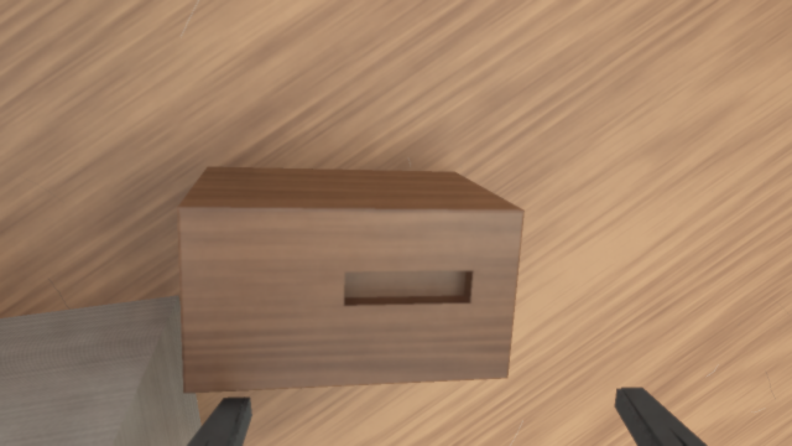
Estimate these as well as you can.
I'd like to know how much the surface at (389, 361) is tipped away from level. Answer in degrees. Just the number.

0

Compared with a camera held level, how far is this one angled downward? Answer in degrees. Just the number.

73

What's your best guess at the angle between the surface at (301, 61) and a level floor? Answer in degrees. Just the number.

0

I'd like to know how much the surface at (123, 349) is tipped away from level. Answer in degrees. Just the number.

90

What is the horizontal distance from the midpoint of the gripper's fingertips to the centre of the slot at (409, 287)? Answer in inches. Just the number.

1

